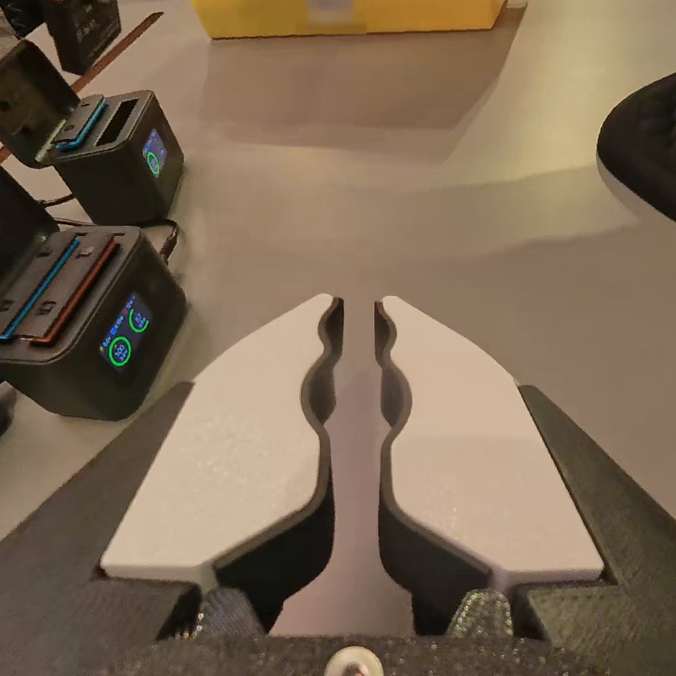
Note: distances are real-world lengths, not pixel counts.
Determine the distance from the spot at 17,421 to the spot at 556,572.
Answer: 25.0 cm
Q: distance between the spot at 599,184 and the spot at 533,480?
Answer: 23.2 cm
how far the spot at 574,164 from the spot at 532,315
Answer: 10.9 cm
